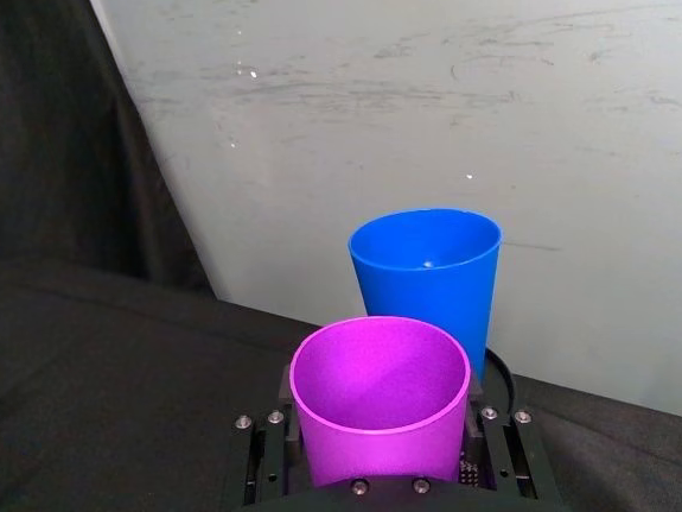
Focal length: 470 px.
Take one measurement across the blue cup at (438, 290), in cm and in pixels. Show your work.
Actual size ≈ 5.8 cm
Endpoints: (359, 280), (493, 298)
Size in the image = √((493 − 359)² + (298 − 280)²) = 135 px
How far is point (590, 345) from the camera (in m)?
0.609
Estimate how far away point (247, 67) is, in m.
0.691
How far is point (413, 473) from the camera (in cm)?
11.6
